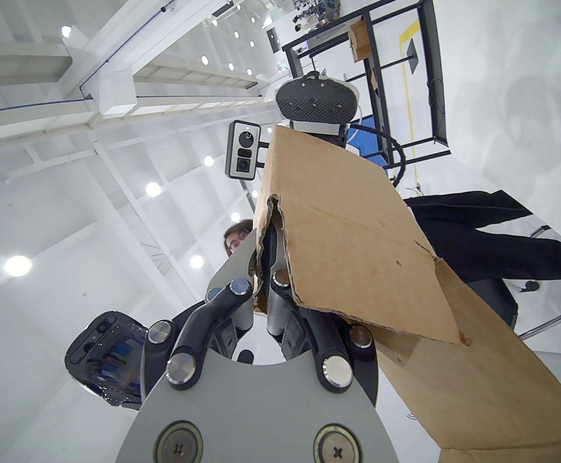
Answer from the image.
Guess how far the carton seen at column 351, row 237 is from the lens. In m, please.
0.09 m

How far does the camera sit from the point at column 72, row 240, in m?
2.46 m

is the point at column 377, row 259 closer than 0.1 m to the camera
yes

